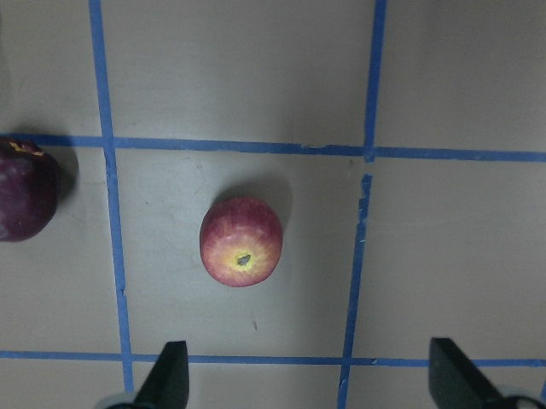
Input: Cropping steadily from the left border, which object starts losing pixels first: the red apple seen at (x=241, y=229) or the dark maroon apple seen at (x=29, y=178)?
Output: the dark maroon apple
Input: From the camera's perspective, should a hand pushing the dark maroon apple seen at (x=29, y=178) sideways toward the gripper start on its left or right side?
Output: left
